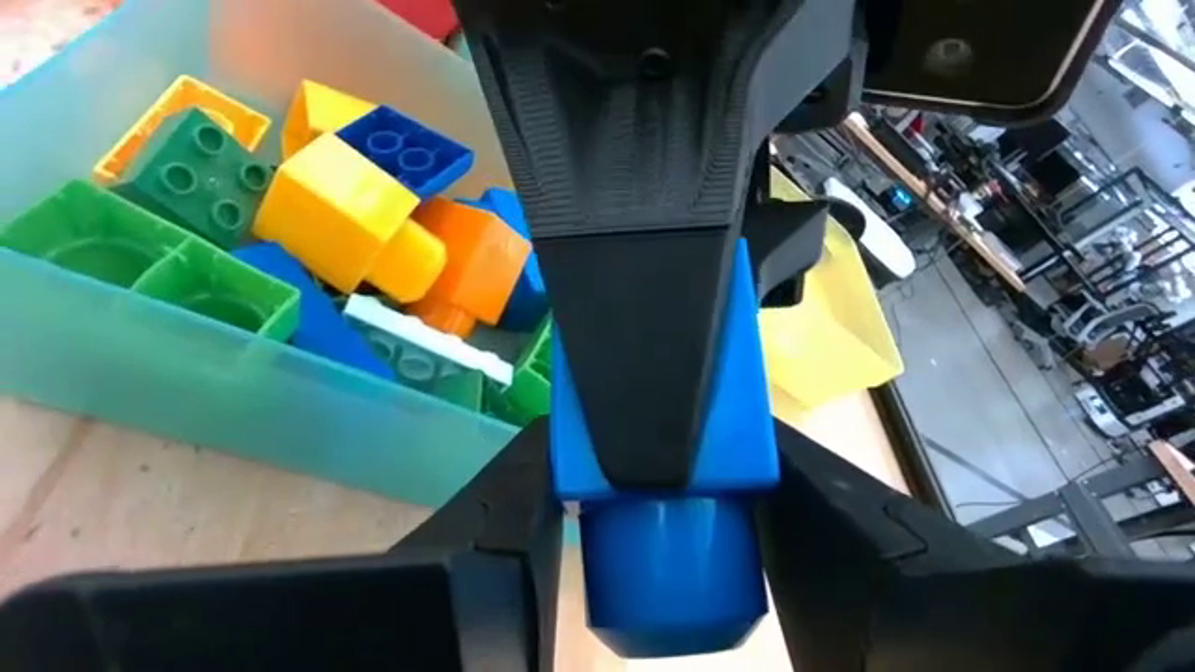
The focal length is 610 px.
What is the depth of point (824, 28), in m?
0.090
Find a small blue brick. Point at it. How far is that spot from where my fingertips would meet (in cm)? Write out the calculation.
Where the fingertips would meet: at (660, 446), depth ≈ 10.9 cm
Small blue brick: at (413, 152), depth ≈ 22.4 cm
Forward = object depth - fingertip depth = 22.4 - 10.9 = 11.5 cm
Right of the fingertips ≈ -8.0 cm
Down from the fingertips ≈ -8.9 cm
Straight-line distance = √(forward² + right² + down²) = √(11.5² + (-8.0)² + (-8.9)²) = 16.6 cm
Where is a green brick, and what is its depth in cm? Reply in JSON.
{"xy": [196, 180], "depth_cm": 18.0}
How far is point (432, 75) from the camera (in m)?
0.267
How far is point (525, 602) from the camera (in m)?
0.065
